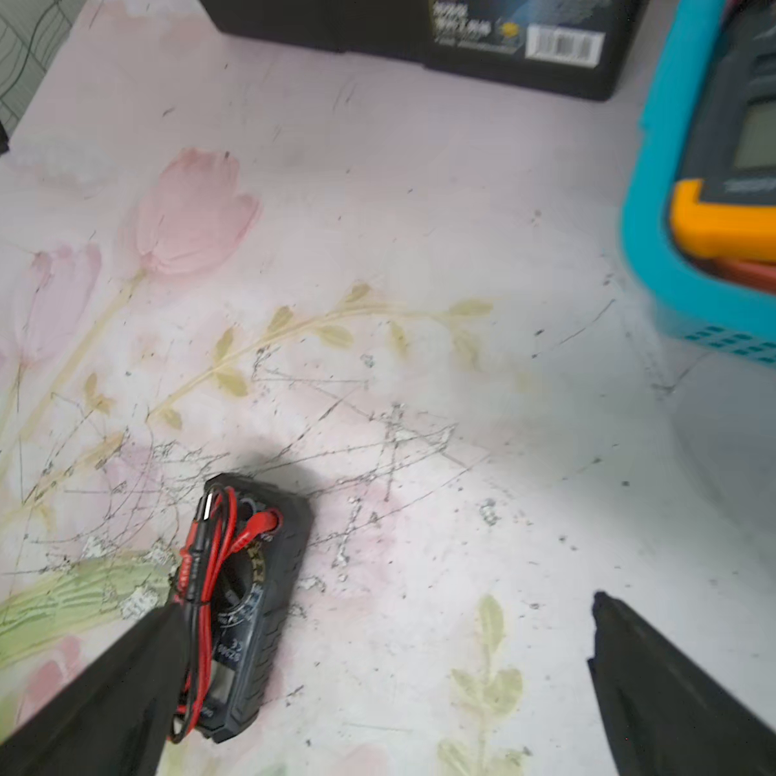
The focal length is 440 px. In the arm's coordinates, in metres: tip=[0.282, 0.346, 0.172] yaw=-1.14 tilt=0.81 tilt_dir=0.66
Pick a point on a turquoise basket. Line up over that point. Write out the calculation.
Turquoise basket: pixel (729, 327)
Going straight down, the gripper lands at: (448, 574)
Gap right in the image ≈ 0.102 m
Gap up in the image ≈ 0.078 m
Image right, in the arm's axes = (cos(yaw), sin(yaw)) = (cos(-1.14), sin(-1.14)) = (0.418, -0.909)
Image up, in the arm's axes = (-sin(yaw), cos(yaw)) = (0.909, 0.418)
Move = gap right · image right + gap up · image up = 0.102 · (0.418, -0.909) + 0.078 · (0.909, 0.418) = (0.114, -0.060) m
Goal = tip + move = (0.282, 0.346) + (0.114, -0.060) = (0.396, 0.286) m
Distance to move = √(0.114² + (-0.060)²) = 0.129 m
Already lined up (within 0.02 m)? 0.129 ≥ 0.02, so no
